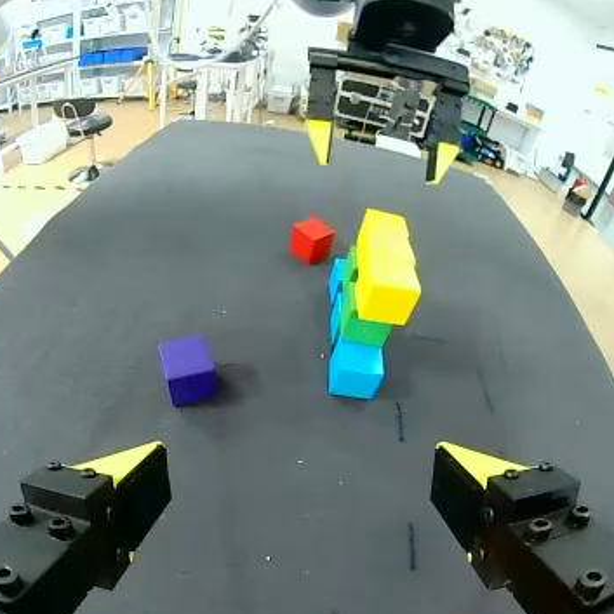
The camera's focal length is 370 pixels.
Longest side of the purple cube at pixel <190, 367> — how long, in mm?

42 mm

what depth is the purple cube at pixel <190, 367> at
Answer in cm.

20.9 cm

